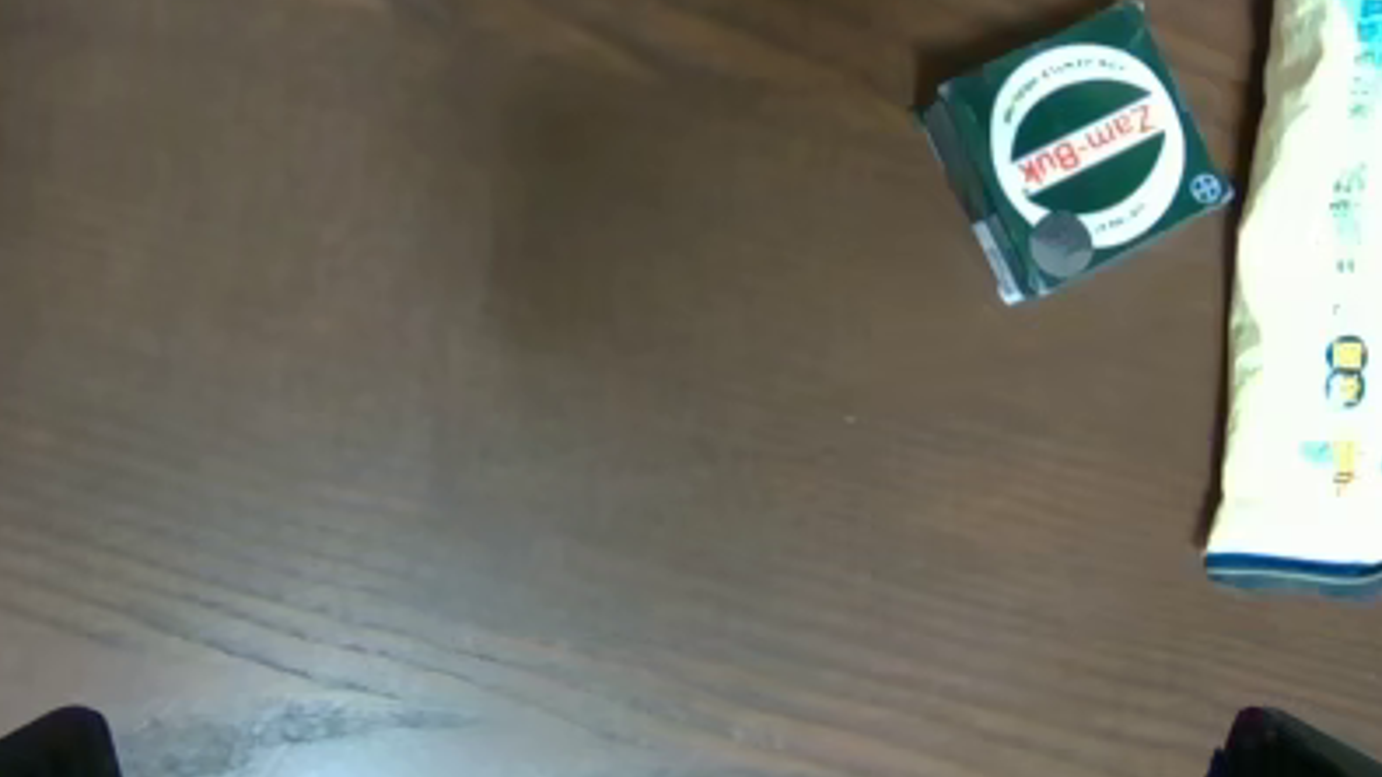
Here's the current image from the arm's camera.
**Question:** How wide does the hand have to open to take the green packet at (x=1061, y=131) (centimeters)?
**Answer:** 6.5 cm

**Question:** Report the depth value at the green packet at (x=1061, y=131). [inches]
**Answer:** 12.0 in

